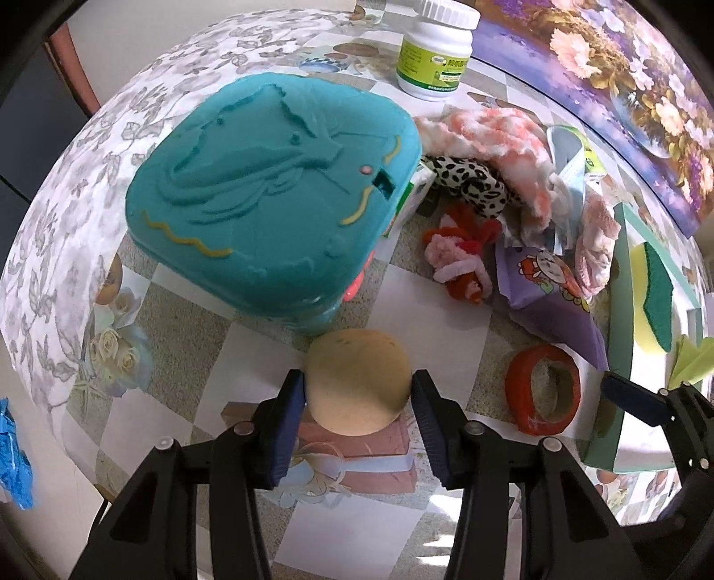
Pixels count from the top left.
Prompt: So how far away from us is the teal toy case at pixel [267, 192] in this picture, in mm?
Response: Somewhere near 56 mm.

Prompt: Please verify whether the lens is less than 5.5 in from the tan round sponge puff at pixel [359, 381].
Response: Yes.

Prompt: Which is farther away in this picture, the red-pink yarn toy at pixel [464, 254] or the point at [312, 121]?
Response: That's the red-pink yarn toy at pixel [464, 254].

